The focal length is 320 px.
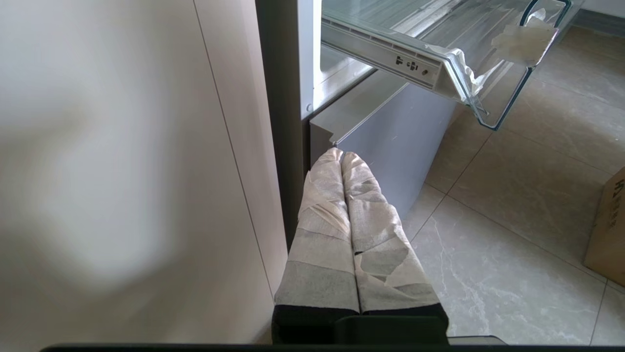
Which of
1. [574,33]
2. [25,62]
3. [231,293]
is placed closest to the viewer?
[25,62]

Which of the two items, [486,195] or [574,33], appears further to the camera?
[574,33]

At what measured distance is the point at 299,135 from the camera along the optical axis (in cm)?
45.3

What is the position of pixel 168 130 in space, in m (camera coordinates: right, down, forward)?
(-0.134, -0.045, 0.291)

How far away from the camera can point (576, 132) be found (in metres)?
1.624

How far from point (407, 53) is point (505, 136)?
4.950 ft

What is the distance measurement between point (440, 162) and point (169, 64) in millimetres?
1411

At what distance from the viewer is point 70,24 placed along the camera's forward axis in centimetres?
19.5

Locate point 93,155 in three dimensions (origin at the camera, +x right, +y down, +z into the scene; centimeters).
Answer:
(-17.2, -1.8, 24.4)

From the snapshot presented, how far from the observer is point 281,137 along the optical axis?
0.472 metres

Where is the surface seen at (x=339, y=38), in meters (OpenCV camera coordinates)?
(0.032, -0.179, 0.405)

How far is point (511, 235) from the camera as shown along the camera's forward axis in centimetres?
126.0

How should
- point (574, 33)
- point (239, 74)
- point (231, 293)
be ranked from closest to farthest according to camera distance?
point (239, 74) < point (231, 293) < point (574, 33)

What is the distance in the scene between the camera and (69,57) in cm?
20.3

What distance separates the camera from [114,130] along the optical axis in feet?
0.818

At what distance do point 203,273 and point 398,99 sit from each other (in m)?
0.399

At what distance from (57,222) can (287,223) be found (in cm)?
43.4

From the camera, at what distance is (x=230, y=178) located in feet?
1.318

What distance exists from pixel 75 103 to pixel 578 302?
1489 mm

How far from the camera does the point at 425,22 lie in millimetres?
553

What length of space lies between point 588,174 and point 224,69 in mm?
1771

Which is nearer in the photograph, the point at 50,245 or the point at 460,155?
the point at 50,245

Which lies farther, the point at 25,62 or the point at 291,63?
the point at 291,63
